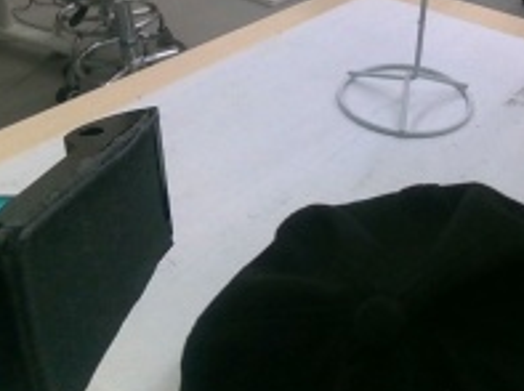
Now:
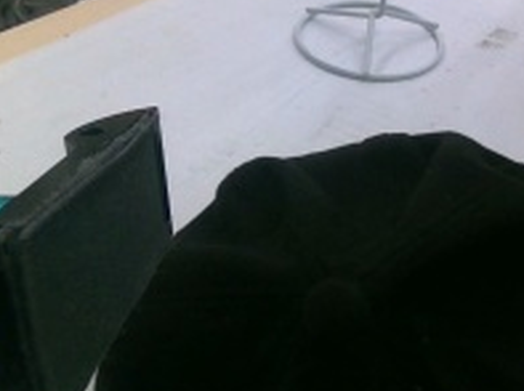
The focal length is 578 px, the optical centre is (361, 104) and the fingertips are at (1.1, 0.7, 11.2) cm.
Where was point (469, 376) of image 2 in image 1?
[489, 387]
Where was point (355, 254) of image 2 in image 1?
[394, 283]
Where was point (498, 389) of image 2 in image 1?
out of view
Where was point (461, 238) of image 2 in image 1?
[481, 271]
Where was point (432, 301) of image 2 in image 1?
[457, 324]
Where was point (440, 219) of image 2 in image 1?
[463, 256]
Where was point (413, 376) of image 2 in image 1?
[442, 385]
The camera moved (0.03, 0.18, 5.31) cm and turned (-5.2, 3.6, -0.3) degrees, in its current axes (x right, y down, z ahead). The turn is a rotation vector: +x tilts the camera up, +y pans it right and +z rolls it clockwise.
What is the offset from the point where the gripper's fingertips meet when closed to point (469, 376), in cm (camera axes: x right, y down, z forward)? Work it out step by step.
Match in image 1: (489, 387)
Lens distortion: small
Corrected for the turn = (489, 387) rotated by (5.2, -3.6, 0.3) degrees = (446, 322)
Disparity in y = 322 - 376 = -54 px
Pixels from centre = 322 - 104 = 218 px
Depth = (focal length * move down - pixels from centre * move ahead) / disparity = (578 * 0.18 - 218 * 5.31) / (-54) = (104.04 - 1157.58) / (-54) = -1053.54 / (-54) = 19.5 cm
Right of the camera = (x - centre x) * depth / focal length = (469 - 361) * 19.5 / 578 = 3.6 cm
Down from the camera = (y - centre y) * depth / focal length = (376 - 104) * 19.5 / 578 = 9.2 cm
From the fingertips = (right, down, depth) - fingertips = (3.6, 9.2, 19.5) - (1.1, 0.7, 11.2) = (2.5, 8.5, 8.3) cm
Is that point where the fingertips would close? no
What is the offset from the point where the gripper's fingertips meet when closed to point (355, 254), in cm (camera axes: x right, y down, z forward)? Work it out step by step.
Match in image 1: (394, 283)
Lens distortion: small
Corrected for the turn = (394, 283) rotated by (5.2, -3.6, 0.3) degrees = (356, 227)
Disparity in y = 227 - 254 = -27 px
Pixels from centre = 227 - 104 = 123 px
Depth = (focal length * move down - pixels from centre * move ahead) / disparity = (578 * 0.18 - 123 * 5.31) / (-27) = (104.04 - 653.13) / (-27) = -549.09 / (-27) = 20.3 cm
Right of the camera = (x - centre x) * depth / focal length = (355 - 361) * 20.3 / 578 = -0.2 cm
Down from the camera = (y - centre y) * depth / focal length = (254 - 104) * 20.3 / 578 = 5.3 cm
From the fingertips = (right, down, depth) - fingertips = (-0.2, 5.3, 20.3) - (1.1, 0.7, 11.2) = (-1.3, 4.6, 9.1) cm
Is that point where the fingertips would close? no
